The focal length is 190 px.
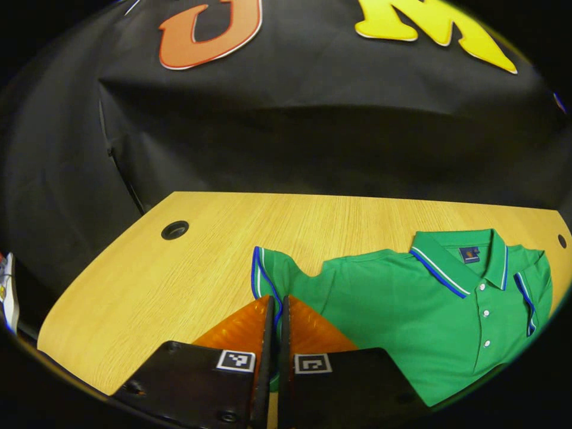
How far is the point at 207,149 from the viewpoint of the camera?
364 mm

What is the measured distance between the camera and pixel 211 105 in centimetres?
28.8

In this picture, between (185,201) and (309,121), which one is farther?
(185,201)

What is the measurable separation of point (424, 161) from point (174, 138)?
20.14 inches

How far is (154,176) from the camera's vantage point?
0.445 metres

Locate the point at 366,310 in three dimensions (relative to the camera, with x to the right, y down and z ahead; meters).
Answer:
(0.069, 0.095, 0.135)

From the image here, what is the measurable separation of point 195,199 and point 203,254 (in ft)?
0.663

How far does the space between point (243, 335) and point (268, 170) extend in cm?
32.6

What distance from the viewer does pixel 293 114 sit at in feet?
0.879

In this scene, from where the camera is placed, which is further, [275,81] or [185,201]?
[185,201]

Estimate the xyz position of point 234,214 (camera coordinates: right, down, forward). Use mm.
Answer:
(-87, 0, 315)

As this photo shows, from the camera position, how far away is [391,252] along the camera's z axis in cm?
18.4

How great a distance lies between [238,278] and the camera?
0.199 meters

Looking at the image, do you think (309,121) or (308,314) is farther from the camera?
(309,121)

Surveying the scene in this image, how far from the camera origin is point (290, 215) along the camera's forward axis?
28.3cm

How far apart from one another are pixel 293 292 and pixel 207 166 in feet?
1.181

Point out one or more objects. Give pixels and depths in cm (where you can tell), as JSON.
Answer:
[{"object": "table", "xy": [162, 280], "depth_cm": 20.9}, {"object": "sleeve", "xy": [269, 275]}, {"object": "shirt", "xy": [419, 316], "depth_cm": 11.4}]

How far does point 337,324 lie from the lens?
129mm
